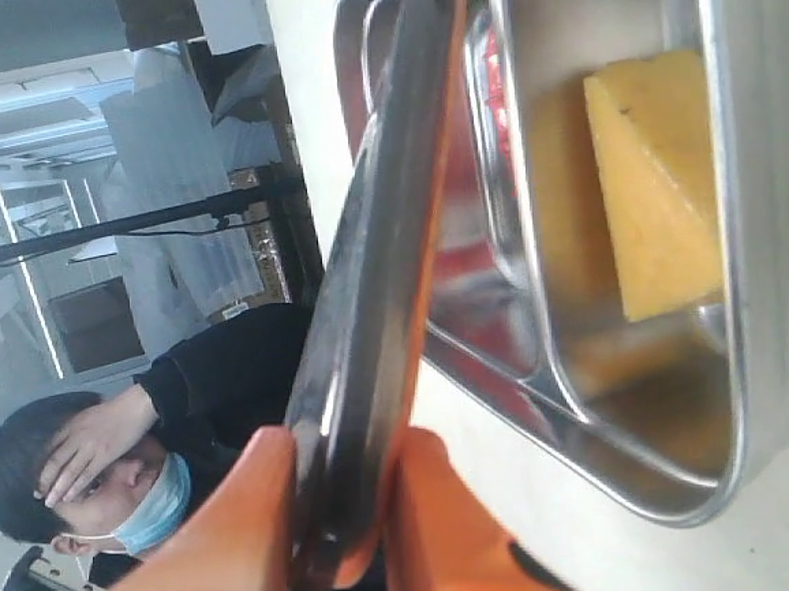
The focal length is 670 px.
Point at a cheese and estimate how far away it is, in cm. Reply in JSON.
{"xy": [661, 179], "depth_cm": 15.8}
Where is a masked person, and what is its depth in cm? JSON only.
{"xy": [92, 464], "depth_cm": 85.5}
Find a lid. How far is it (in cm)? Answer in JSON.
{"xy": [381, 272], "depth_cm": 9.2}
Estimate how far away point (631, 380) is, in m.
0.193
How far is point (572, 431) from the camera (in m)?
0.185
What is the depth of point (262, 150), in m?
1.985
